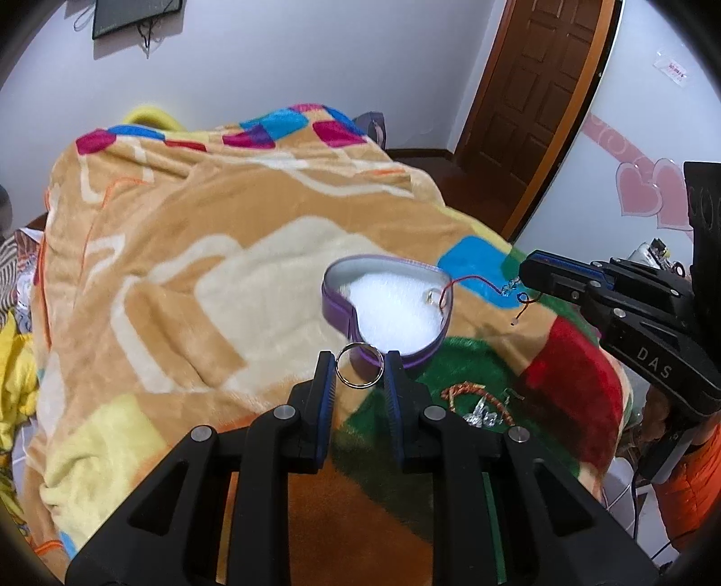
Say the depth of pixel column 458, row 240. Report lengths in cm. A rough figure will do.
I'd say 31 cm.
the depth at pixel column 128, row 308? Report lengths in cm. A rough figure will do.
Depth: 16 cm.
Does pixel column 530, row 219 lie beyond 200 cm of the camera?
no
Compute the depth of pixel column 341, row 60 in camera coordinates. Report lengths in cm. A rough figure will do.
About 105 cm.
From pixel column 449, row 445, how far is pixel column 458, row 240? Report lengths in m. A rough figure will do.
Around 0.28 m, point to point.
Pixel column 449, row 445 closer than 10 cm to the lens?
yes
